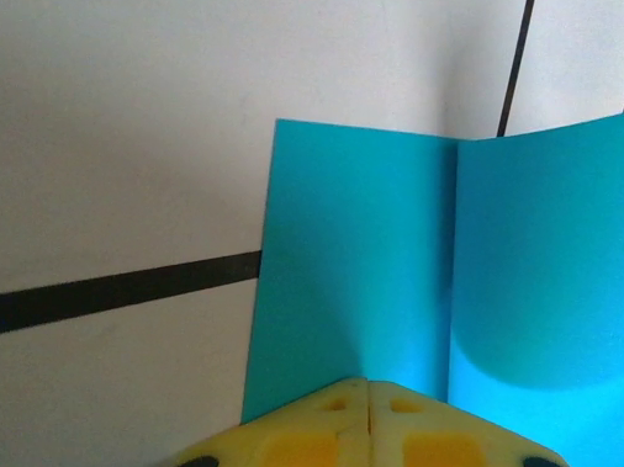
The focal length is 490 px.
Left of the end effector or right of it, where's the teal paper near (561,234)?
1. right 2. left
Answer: 1
